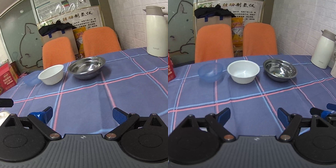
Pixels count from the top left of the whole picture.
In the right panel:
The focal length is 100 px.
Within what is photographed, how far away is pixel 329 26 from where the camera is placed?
16.65 inches

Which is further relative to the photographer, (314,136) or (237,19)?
(237,19)

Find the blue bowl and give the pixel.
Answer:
[210,74]

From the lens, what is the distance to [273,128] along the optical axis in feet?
0.724

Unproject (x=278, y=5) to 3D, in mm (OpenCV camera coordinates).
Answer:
(315, -1018, 907)

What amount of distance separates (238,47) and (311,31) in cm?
86.7

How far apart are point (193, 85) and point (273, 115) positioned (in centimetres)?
29.8

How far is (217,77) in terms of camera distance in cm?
32.2

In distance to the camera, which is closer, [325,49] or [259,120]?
[259,120]

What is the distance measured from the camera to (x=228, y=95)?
295 millimetres

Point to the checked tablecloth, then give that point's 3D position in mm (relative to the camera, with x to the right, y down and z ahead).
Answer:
[249,103], at (-7, 57, 279)

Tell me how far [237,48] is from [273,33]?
47.0 cm

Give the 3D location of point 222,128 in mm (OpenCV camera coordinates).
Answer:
(-25, 37, 72)

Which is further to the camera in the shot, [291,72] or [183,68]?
[183,68]

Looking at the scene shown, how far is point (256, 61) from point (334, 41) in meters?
0.565

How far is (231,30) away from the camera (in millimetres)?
1038

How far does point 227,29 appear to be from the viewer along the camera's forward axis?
72.9 centimetres

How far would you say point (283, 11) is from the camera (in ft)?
2.787

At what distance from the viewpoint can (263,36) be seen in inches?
34.59
